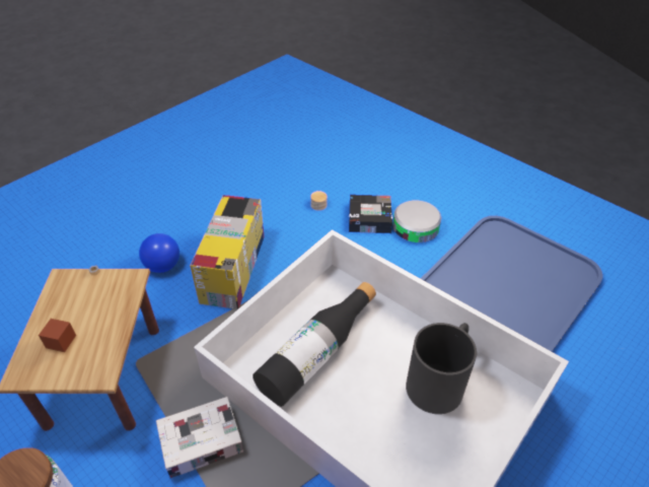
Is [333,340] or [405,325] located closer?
[333,340]

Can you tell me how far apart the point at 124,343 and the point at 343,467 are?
12.28 inches

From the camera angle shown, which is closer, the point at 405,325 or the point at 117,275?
the point at 117,275

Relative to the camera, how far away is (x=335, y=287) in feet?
3.09

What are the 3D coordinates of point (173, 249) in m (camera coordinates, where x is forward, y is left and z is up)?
(0.941, 0.251, -0.009)

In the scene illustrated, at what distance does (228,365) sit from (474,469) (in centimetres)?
36.4

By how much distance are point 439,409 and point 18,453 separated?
0.52 m

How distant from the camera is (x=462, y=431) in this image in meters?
0.76

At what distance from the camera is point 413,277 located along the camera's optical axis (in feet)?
2.82

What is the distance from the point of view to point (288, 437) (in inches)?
28.47

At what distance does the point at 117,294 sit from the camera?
775mm

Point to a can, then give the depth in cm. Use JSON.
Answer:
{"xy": [417, 221], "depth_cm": 101.3}

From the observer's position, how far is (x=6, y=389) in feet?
2.20

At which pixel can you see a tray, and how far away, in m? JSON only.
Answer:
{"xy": [517, 279], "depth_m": 0.959}

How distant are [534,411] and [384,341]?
23.9 centimetres

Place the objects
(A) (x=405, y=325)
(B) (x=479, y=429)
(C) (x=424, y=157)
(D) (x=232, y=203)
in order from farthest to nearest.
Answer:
(C) (x=424, y=157)
(D) (x=232, y=203)
(A) (x=405, y=325)
(B) (x=479, y=429)

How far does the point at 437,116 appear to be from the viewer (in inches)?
111.00

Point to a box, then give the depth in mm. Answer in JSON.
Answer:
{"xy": [199, 437], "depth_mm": 723}

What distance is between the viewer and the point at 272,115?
132.8 centimetres

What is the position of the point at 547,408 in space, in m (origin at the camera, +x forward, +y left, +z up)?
(0.792, -0.309, -0.229)
